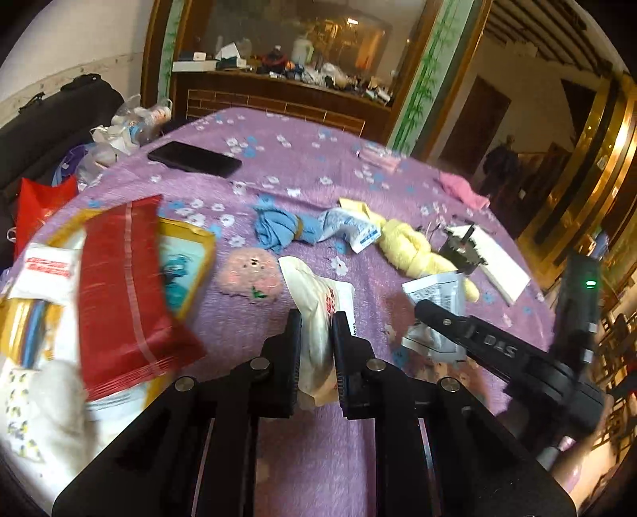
How much is the distance from the purple flowered tablecloth seen at [303, 159] to the red wrapper seen at [127, 294]?
Taking depth into account, the purple flowered tablecloth seen at [303, 159] and the red wrapper seen at [127, 294] are 15.9 inches apart.
Farther one, the round pink plush seen at [249, 275] or the black phone seen at [195, 159]?
Of the round pink plush seen at [249, 275] and the black phone seen at [195, 159], the camera is farther from the black phone.
i need the depth for point [493, 277]
Point [493, 277] sits 13.2 inches from the camera.
Of the tied blue cloth seen at [279, 227] and the purple flowered tablecloth seen at [303, 159], which one is farther from the camera?
Depth comparison of the purple flowered tablecloth seen at [303, 159] and the tied blue cloth seen at [279, 227]: the farther is the purple flowered tablecloth.
camera distance: point [435, 320] less than the red wrapper seen at [127, 294]? Answer yes or no.
No.
What's the range from the camera to point [435, 80]?
The camera is separated from point [435, 80] by 36.8 inches.
Tell me the distance from the camera to point [303, 80].
The camera sees point [303, 80] at a depth of 36.2 inches.
checking depth order, point [503, 119] or point [373, 234] nearer the camera?
Comparing point [503, 119] with point [373, 234], the nearer to the camera is point [373, 234].
